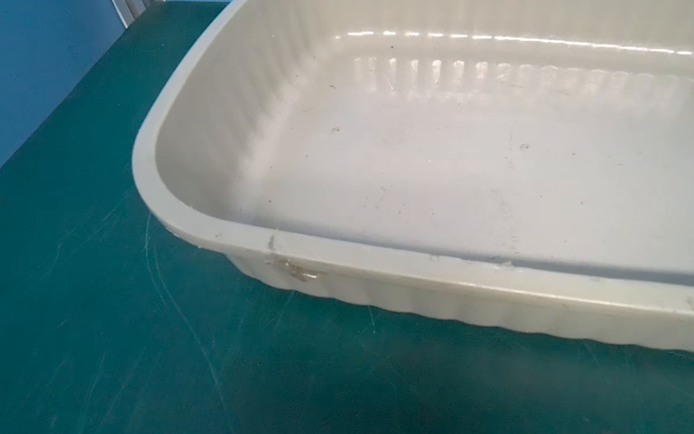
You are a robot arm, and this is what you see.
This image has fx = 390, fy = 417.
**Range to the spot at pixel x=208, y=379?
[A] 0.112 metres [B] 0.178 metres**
B

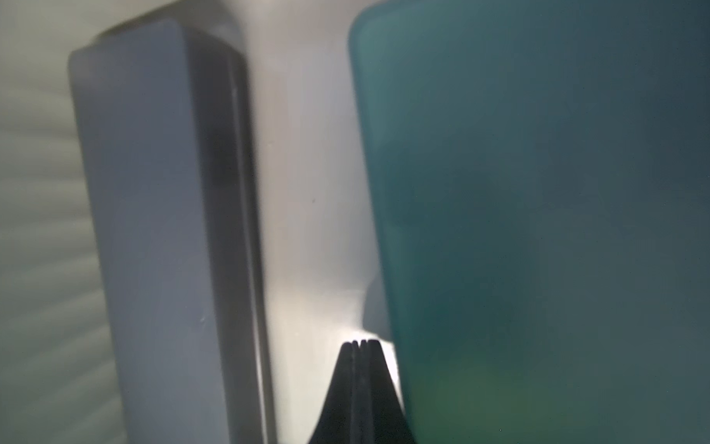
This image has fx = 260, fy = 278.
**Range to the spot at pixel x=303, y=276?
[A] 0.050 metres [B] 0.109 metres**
B

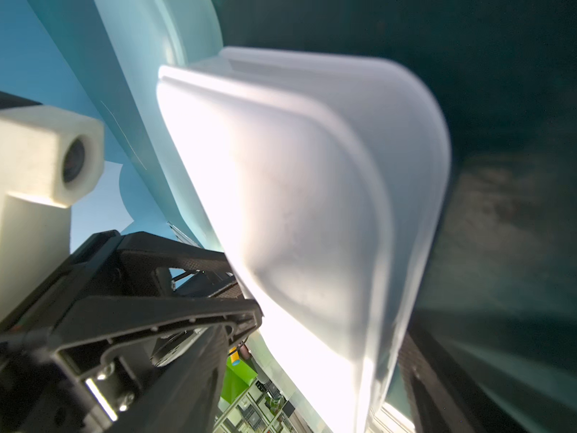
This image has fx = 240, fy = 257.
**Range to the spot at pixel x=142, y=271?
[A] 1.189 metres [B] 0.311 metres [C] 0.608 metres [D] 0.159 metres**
D

